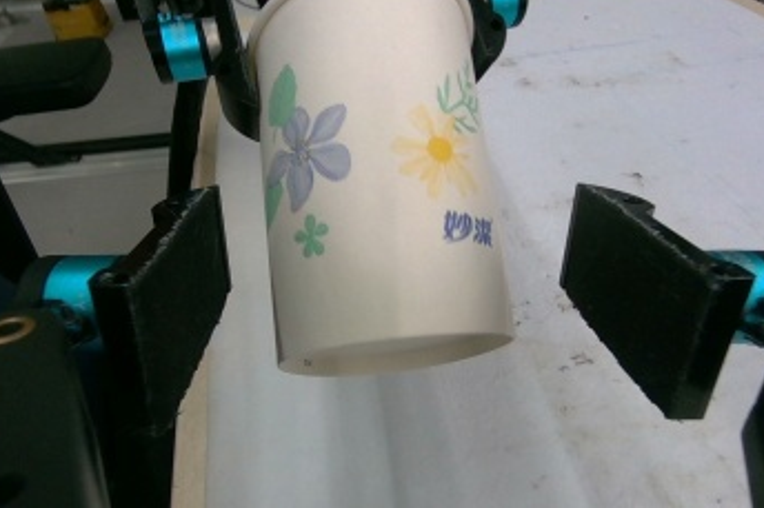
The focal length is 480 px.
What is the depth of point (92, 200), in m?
1.266
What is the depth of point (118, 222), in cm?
120.2
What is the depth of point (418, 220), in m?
0.093
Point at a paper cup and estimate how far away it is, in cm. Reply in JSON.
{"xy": [385, 220], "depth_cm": 9.2}
